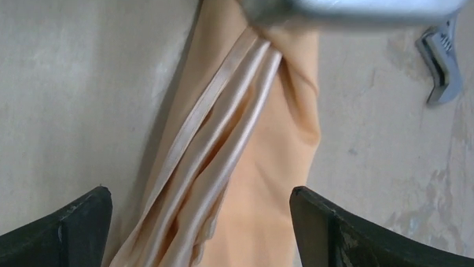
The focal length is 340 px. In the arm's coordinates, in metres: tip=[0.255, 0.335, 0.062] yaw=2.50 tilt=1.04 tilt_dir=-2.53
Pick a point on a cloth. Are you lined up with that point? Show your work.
Cloth: at (250, 163)
Going straight down, the gripper lands at: (178, 191)
Offset right in the picture ≈ 0.059 m
Offset up in the picture ≈ 0.015 m
Picture right, in the arm's axes = (cos(yaw), sin(yaw)) = (cos(2.50), sin(2.50)) = (-0.801, 0.598)
Picture up, in the arm's axes = (-sin(yaw), cos(yaw)) = (-0.598, -0.801)
Move = offset right * picture right + offset up * picture up = 0.059 * (-0.801, 0.598) + 0.015 * (-0.598, -0.801) = (-0.056, 0.023) m
Goal = tip + move = (0.255, 0.335) + (-0.056, 0.023) = (0.199, 0.358) m
Length of the move = sqrt((-0.056)^2 + 0.023^2) = 0.061 m
Lined up (within 0.02 m)? 0.061 >= 0.02, so no
